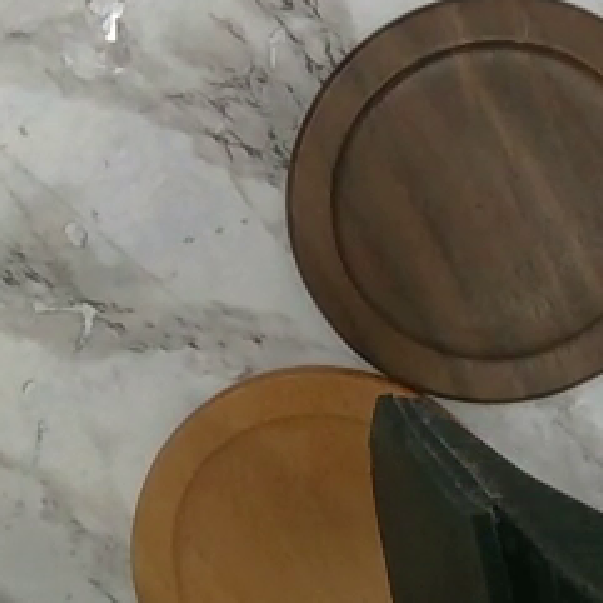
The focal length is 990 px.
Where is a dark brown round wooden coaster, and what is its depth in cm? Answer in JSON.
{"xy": [496, 186], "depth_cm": 21.6}
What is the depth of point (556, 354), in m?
0.216
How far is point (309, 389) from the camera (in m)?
0.225
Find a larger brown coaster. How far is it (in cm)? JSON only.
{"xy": [256, 544], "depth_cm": 23.1}
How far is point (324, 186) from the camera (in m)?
0.221
